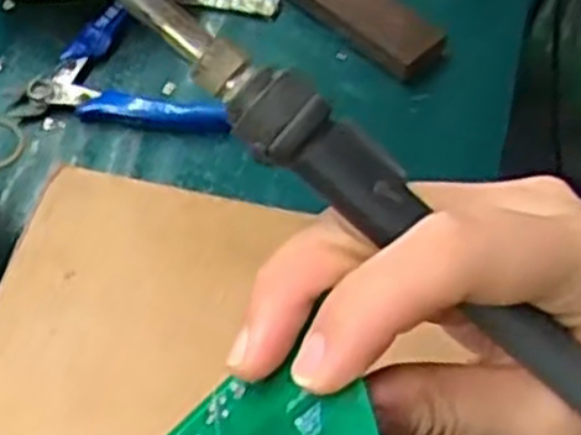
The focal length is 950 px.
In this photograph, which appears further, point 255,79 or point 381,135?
point 381,135

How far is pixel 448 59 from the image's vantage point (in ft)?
1.637

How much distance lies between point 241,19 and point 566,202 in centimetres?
31.2

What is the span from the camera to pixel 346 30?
496 mm

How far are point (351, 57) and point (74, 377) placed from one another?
223 mm

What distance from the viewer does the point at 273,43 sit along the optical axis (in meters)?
0.503

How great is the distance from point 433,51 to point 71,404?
0.251 meters

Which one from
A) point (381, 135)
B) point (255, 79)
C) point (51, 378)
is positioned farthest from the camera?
point (381, 135)

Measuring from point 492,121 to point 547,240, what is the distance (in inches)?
11.54

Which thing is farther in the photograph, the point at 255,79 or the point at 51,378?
the point at 51,378

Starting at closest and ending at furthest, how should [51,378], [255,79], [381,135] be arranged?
[255,79]
[51,378]
[381,135]

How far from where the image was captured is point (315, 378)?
0.204m

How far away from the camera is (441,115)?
486mm

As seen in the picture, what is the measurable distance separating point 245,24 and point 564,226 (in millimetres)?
326

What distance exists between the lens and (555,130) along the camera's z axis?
0.790 metres

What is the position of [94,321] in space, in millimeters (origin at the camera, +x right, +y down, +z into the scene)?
(-81, 43, 387)

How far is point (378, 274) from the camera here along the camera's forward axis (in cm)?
20.0

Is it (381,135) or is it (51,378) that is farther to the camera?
(381,135)

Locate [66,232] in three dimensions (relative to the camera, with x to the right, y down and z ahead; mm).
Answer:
(-99, 7, 410)

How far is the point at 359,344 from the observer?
20.1cm

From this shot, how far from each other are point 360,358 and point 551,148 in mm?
642

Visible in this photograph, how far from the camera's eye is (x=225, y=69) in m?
0.213

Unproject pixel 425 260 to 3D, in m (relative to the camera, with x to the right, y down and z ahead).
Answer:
(0.027, 0.009, 0.197)
